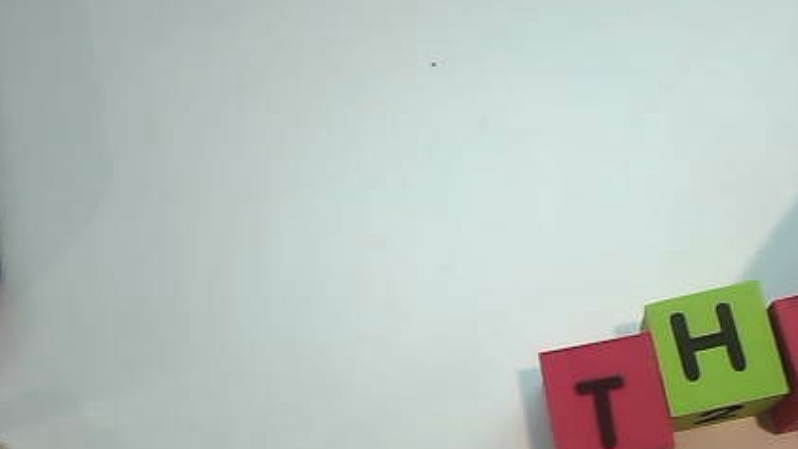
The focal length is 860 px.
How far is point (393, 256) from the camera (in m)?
0.45
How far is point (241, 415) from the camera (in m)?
0.43
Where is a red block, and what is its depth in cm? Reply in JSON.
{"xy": [607, 402], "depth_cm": 36.5}
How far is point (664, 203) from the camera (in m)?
0.44
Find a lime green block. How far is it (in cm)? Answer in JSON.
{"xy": [711, 336], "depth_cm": 36.9}
